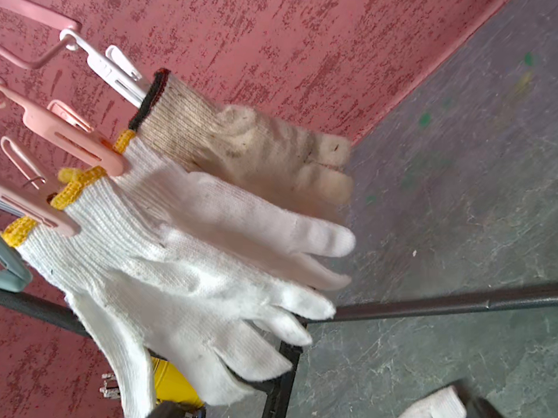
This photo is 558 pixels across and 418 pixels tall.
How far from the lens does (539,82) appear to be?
40.4 cm

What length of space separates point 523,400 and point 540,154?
218 mm

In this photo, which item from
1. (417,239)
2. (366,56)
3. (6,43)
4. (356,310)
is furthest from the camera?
(6,43)

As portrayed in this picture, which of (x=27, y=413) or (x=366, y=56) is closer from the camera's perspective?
(x=366, y=56)

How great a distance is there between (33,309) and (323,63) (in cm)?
49.7

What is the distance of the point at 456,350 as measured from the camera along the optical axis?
1.182ft

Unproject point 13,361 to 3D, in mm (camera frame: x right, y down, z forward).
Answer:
(-505, 273, 820)

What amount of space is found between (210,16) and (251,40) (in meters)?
0.066

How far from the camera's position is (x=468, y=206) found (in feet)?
1.374

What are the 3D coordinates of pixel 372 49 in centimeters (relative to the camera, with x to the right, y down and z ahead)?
(15.1, -23.8, 60.8)

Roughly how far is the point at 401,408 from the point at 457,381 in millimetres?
69

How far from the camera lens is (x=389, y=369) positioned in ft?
1.381

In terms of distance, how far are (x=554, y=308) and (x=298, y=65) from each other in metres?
0.491

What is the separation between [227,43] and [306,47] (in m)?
0.125

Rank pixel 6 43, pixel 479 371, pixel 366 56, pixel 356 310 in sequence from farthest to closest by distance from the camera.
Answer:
pixel 6 43 → pixel 366 56 → pixel 356 310 → pixel 479 371

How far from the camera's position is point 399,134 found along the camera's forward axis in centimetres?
59.8

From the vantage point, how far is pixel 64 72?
702mm

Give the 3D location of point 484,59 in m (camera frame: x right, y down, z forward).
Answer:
(0.280, -0.190, 0.499)

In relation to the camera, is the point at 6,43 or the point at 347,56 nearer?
the point at 347,56

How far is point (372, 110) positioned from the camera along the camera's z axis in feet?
2.244

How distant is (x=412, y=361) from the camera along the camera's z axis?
399 mm

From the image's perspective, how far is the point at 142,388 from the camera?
27.4cm

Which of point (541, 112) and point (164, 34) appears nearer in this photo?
point (541, 112)
